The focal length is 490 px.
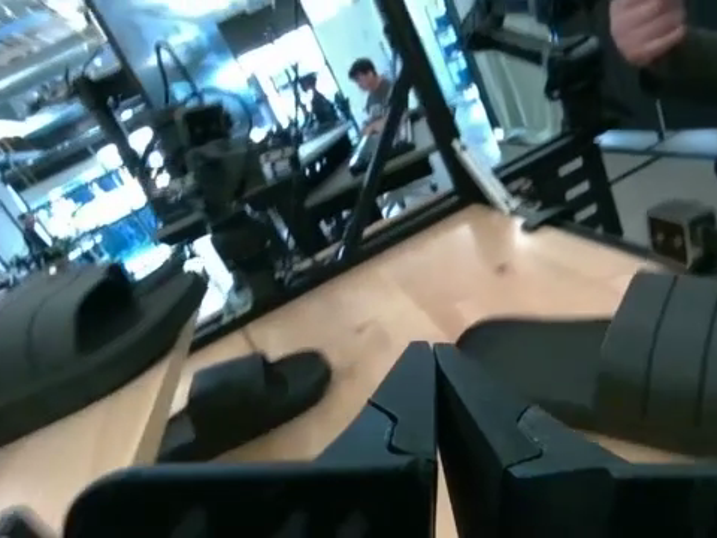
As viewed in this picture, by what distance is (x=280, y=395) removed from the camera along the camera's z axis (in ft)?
1.52

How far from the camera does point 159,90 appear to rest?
1.16 metres

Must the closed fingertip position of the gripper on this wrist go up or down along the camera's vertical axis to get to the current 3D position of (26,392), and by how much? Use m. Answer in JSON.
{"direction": "down", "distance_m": 0.051}

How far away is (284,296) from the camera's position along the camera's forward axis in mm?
777

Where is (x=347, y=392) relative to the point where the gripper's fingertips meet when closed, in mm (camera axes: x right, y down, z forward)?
(-27, 96, 350)

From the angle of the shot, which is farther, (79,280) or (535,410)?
(79,280)

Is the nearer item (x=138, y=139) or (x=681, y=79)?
(x=681, y=79)

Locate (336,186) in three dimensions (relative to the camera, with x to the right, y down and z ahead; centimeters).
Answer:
(-4.7, -18.5, 109.3)

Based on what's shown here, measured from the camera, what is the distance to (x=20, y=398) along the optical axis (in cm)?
28.7

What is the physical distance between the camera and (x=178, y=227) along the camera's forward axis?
47.50 inches

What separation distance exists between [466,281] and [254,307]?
365 millimetres

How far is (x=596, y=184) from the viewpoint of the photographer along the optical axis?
799mm

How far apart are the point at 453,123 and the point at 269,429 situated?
516 mm

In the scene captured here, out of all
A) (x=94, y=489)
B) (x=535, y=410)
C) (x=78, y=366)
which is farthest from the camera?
(x=78, y=366)

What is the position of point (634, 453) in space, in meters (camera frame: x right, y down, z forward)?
(0.149, 0.100, 0.250)

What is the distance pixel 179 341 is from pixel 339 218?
0.79 m

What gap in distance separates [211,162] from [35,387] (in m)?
0.31

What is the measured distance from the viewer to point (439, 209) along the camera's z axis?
30.90 inches

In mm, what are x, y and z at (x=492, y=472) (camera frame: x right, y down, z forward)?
(18, 27, 64)

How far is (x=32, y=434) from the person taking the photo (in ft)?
0.97

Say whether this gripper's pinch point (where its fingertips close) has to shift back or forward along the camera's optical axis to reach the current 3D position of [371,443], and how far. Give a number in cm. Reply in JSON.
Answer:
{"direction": "back", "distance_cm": 4.7}

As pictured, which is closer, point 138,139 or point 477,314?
point 477,314

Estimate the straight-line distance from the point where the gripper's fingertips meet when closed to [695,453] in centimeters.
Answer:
20.7

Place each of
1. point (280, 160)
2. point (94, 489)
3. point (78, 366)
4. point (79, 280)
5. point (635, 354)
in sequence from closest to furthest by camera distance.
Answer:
point (94, 489), point (635, 354), point (78, 366), point (79, 280), point (280, 160)

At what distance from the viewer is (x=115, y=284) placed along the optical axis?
0.37 meters

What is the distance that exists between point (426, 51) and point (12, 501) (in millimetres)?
692

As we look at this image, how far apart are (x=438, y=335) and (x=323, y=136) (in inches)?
41.26
